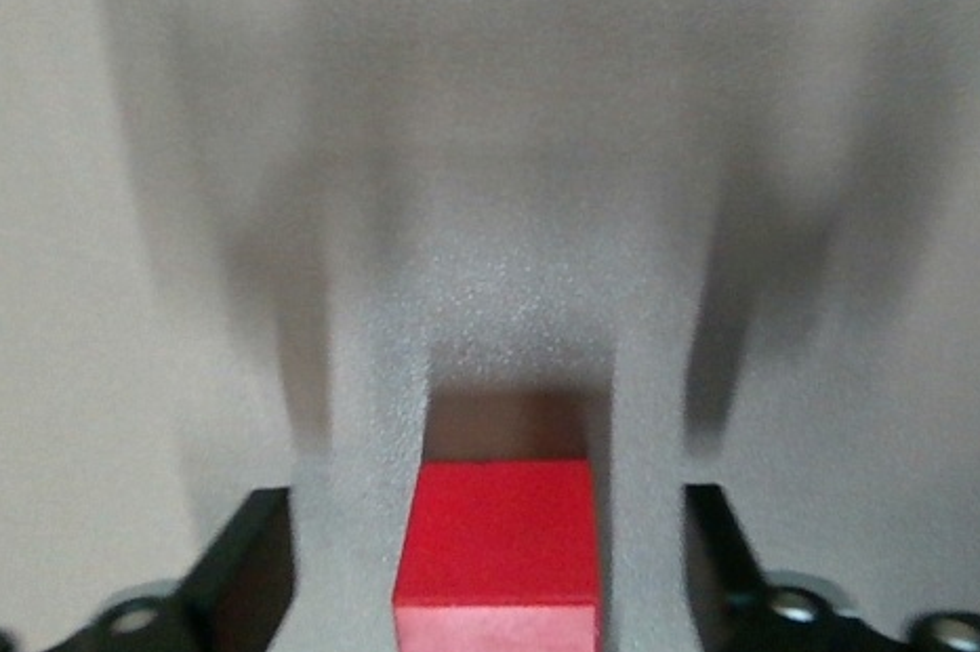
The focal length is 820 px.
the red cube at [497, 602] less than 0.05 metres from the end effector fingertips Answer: Yes
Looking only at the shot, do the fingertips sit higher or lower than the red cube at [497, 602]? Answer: Higher
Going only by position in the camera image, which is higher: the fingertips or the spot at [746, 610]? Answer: The fingertips
